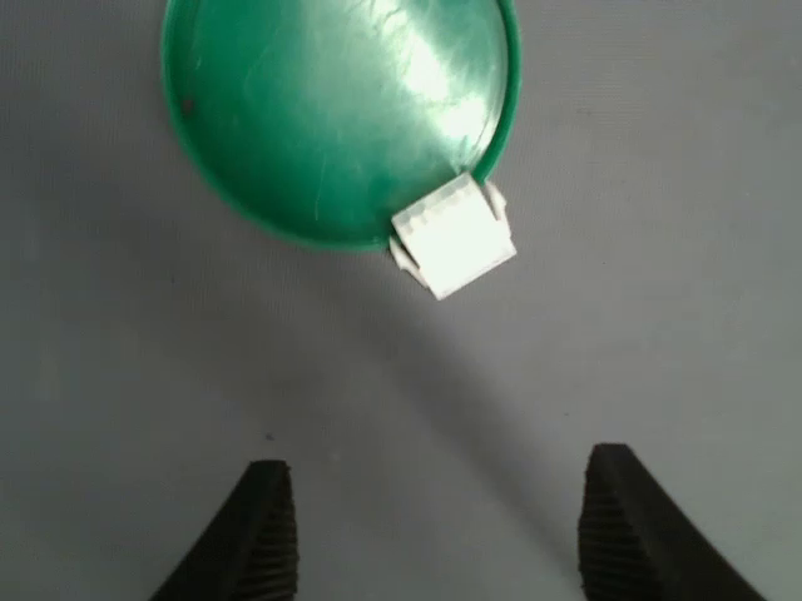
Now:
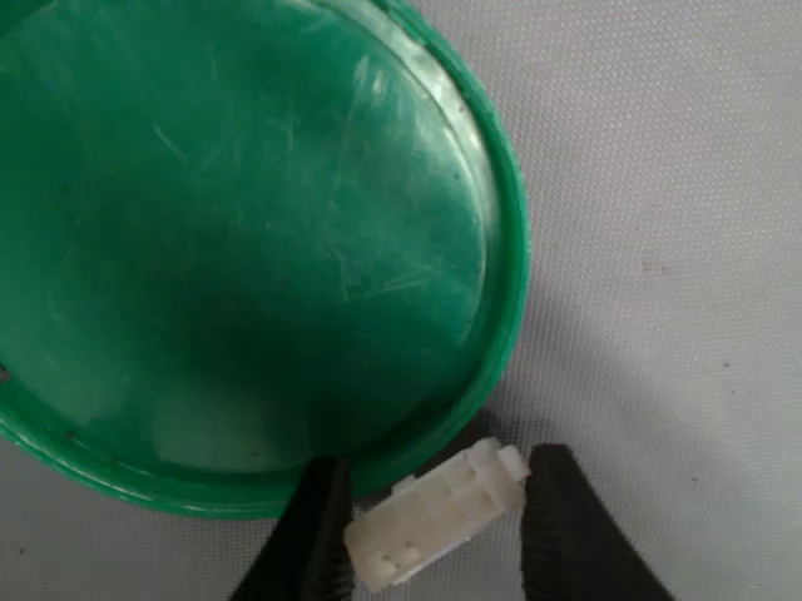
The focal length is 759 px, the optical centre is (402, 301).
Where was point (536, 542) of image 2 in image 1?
on the gripper
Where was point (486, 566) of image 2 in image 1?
[457, 315]
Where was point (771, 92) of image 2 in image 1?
[623, 19]
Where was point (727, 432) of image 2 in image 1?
[604, 230]
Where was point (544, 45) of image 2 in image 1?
out of view
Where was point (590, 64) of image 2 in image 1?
out of view
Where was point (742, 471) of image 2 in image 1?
[613, 258]
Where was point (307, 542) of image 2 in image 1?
on the gripper
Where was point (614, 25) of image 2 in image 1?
out of view
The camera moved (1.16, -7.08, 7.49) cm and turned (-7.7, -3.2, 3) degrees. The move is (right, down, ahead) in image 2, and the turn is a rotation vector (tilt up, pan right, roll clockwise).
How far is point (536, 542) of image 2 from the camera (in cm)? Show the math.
Same point in image 1: it moves with the camera, so can't triangulate
Depth ≈ 10.3 cm
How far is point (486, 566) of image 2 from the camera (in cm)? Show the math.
Same point in image 1: (457, 315)
Lens distortion: small
With the camera's turn undone = (457, 315) rotated by (7.7, 3.2, -3) degrees = (498, 208)
Parallax in y = 208 − 566 = -358 px
Pixels from centre = 208 − 301 = -93 px
Depth = (focal length × move down − pixels from centre × move ahead) / parallax = (759 × (-7.08) − (-93) × 7.49) / (-358) = (-5373.72 − (-696.57)) / (-358) = -4677.15 / (-358) = 13.1 cm
